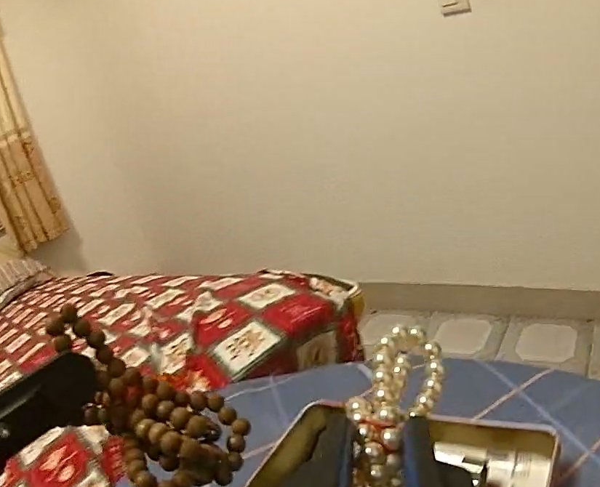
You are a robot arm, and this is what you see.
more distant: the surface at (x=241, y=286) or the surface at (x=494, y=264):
the surface at (x=494, y=264)
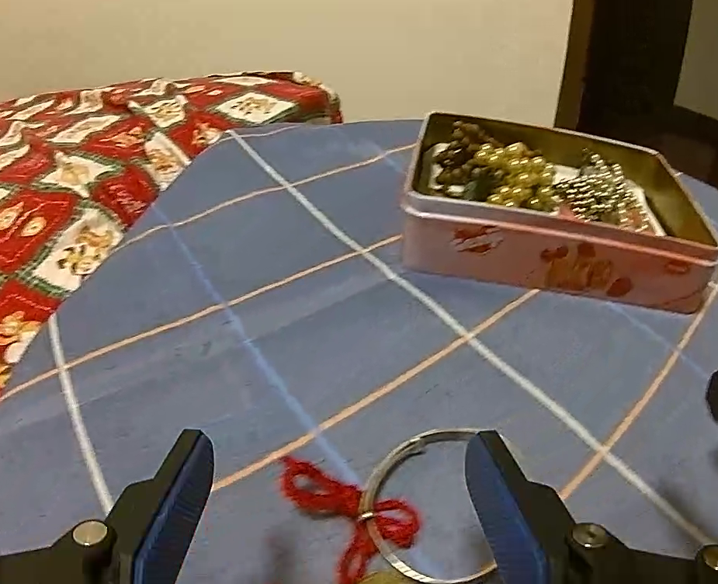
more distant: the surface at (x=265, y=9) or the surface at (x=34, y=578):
the surface at (x=265, y=9)
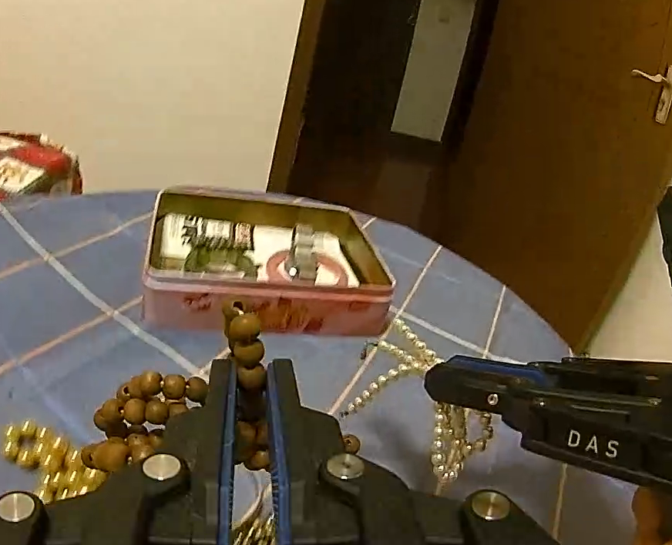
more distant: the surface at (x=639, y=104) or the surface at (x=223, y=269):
the surface at (x=639, y=104)
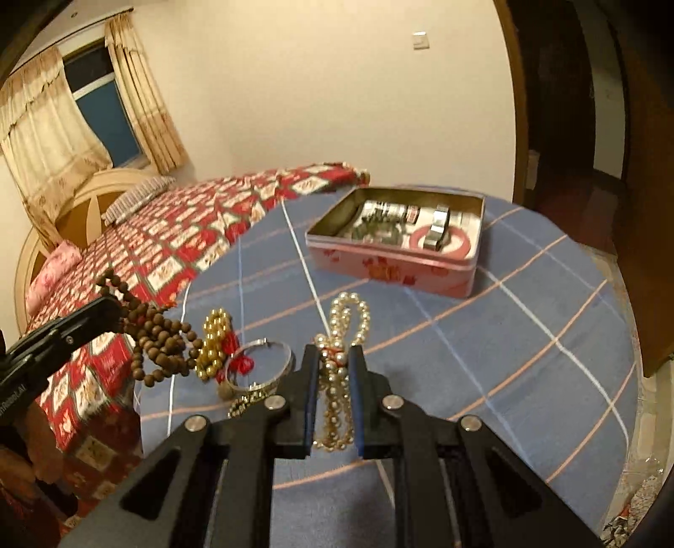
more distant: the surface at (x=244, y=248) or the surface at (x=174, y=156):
the surface at (x=174, y=156)
